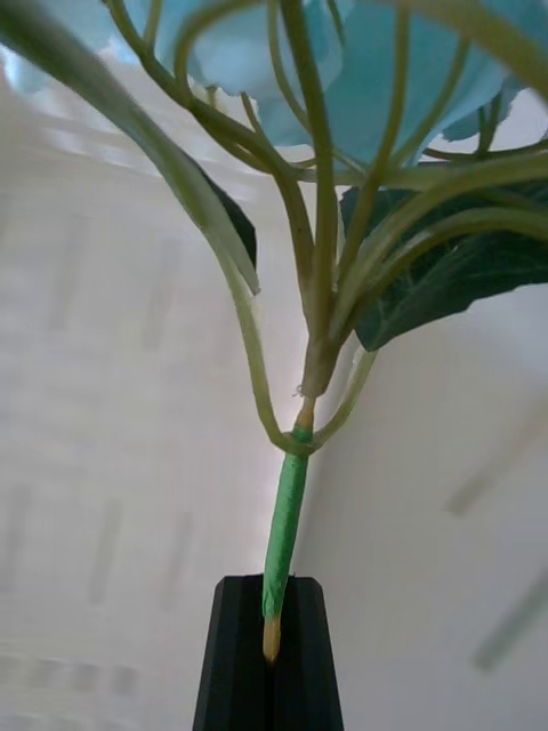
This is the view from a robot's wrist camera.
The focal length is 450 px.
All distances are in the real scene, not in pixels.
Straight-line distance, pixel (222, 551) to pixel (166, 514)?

Just about 4.8 cm.

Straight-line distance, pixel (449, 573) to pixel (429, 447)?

Just about 10.8 cm.

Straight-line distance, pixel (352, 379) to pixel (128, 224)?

Just about 18.5 cm.

